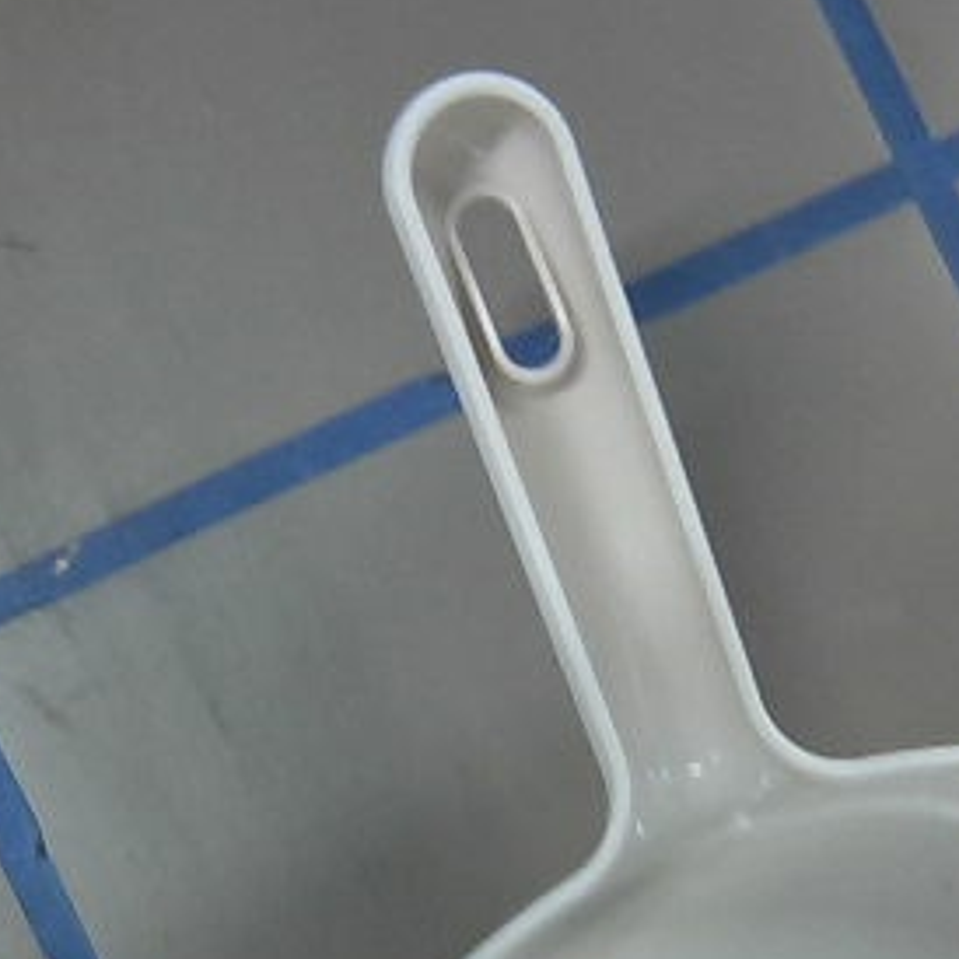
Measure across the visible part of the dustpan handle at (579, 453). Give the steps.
True size ~ 16.7 cm
Endpoints: (449, 83), (706, 816)
Apparent size = sqrt((706 - 449)**2 + (816 - 83)**2) = 777 px
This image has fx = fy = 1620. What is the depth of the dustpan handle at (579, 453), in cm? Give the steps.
Distance = focal length * true size / apparent size = 1620 * 16.7 / 777 = 34.8 cm
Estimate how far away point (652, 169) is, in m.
0.354
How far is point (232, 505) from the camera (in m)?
0.343
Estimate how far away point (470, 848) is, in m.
0.343
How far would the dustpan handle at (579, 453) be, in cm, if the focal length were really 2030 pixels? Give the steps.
Distance = focal length * true size / apparent size = 2030 * 16.7 / 777 = 43.6 cm
